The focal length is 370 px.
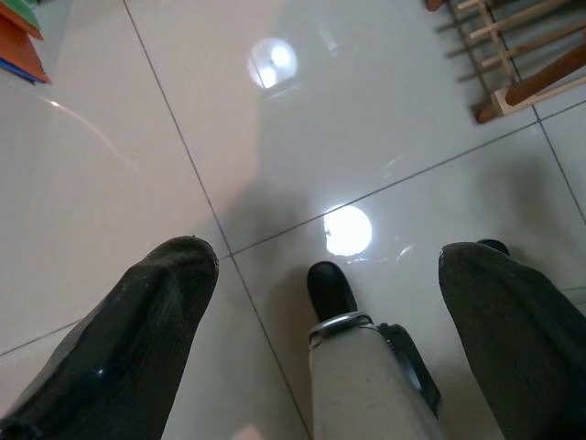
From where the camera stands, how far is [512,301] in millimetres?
71

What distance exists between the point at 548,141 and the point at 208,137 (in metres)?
0.60

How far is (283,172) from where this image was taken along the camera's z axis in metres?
0.67

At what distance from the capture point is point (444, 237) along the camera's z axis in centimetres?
65.1

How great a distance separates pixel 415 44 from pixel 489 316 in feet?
2.21

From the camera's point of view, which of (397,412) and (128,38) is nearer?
(397,412)

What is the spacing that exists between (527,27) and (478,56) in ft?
0.32

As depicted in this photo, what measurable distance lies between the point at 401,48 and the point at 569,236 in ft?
1.45

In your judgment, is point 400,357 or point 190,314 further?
point 400,357

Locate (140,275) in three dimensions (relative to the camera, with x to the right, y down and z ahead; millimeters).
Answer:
(-32, 11, 73)

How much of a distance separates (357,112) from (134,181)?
0.43 m

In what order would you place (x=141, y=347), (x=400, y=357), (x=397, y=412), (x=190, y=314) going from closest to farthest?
(x=141, y=347) < (x=190, y=314) < (x=397, y=412) < (x=400, y=357)

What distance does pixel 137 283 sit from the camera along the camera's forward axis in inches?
2.75

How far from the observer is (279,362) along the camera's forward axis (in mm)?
672

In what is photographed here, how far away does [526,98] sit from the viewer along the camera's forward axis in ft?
1.72

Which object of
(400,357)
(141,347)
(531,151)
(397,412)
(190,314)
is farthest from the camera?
(531,151)

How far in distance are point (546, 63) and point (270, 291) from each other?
626 mm

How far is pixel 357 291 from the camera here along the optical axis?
66.4 cm

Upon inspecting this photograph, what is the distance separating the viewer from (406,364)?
26.1cm

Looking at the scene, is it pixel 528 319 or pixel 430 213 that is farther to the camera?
pixel 430 213

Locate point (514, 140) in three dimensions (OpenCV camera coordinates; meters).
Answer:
(0.372, -0.141, 0.639)

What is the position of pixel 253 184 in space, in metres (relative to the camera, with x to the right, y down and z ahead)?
(-0.087, -0.066, 0.670)

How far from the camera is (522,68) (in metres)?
0.64
